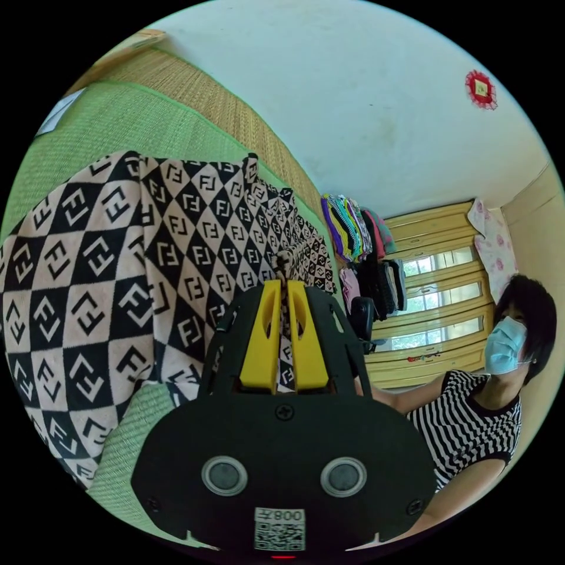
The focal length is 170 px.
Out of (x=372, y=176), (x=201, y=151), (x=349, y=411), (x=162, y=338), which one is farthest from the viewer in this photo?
(x=372, y=176)

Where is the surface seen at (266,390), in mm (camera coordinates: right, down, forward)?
(-9, 44, 62)

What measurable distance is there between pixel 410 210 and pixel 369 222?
799 millimetres

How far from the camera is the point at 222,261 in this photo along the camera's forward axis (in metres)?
0.217

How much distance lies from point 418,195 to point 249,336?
192.2 centimetres

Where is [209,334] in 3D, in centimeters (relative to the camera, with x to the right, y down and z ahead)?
(-8.5, 5.1, 16.5)

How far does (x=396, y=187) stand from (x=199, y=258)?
154.5 centimetres

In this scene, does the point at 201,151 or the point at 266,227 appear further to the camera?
the point at 266,227

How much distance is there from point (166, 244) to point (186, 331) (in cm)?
8.6

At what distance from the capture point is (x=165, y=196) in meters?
0.140

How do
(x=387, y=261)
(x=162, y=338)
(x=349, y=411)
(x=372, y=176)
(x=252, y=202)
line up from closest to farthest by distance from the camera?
(x=349, y=411) < (x=162, y=338) < (x=252, y=202) < (x=372, y=176) < (x=387, y=261)

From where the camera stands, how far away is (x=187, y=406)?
0.045m

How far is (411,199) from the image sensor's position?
1.236 meters

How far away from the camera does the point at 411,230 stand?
1.484 meters

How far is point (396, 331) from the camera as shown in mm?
1652

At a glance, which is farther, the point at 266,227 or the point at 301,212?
the point at 301,212

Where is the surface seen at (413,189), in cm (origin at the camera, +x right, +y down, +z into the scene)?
(113.2, -87.8, 105.8)

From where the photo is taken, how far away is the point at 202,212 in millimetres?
194

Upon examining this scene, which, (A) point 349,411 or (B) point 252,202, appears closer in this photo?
(A) point 349,411

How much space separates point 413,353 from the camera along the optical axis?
1542mm

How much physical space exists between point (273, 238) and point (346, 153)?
786 mm

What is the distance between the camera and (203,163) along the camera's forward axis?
187 millimetres

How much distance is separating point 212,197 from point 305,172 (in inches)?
31.54
